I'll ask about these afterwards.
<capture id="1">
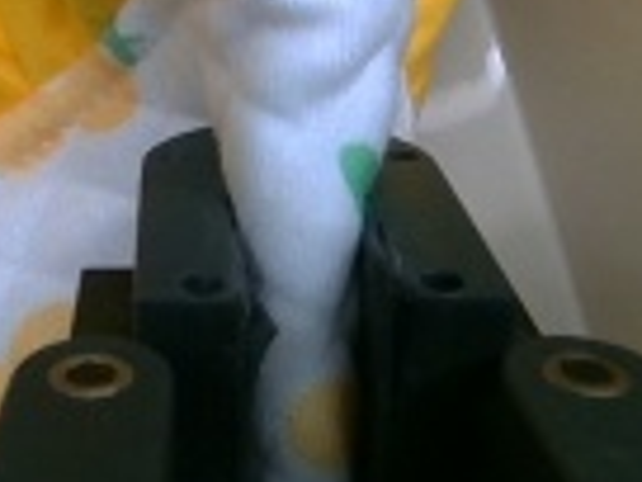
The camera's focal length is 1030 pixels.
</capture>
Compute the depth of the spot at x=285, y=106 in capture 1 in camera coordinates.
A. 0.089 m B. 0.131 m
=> A.
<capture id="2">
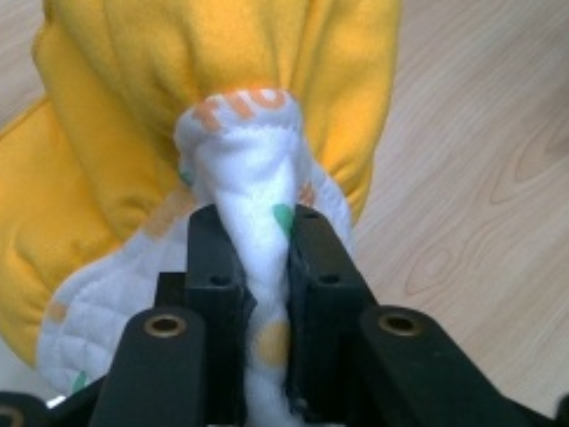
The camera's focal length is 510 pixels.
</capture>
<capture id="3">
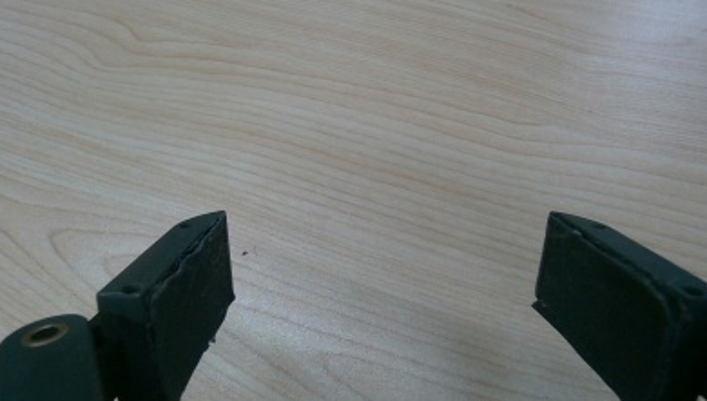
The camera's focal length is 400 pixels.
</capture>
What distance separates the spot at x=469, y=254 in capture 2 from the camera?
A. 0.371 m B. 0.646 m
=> A.
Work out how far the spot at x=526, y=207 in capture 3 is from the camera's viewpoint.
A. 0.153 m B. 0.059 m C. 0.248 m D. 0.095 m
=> A.
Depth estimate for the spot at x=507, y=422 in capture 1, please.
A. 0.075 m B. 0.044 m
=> A.
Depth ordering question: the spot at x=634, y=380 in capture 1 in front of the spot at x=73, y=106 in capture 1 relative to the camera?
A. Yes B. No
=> A.
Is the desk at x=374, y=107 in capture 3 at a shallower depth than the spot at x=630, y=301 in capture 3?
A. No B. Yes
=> A.
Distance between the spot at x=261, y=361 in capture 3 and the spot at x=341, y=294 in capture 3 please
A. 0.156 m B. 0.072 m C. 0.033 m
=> C.
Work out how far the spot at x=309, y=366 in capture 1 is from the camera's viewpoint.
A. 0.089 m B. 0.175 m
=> A.
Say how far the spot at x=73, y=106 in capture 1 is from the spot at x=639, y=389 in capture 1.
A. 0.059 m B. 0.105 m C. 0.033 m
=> A.
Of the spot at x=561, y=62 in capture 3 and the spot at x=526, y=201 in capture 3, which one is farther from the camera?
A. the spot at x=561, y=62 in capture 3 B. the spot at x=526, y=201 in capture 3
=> A.
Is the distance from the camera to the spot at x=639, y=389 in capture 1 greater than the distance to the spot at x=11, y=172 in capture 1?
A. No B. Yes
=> A.
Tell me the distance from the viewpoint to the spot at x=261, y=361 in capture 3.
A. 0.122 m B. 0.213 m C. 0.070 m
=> A.
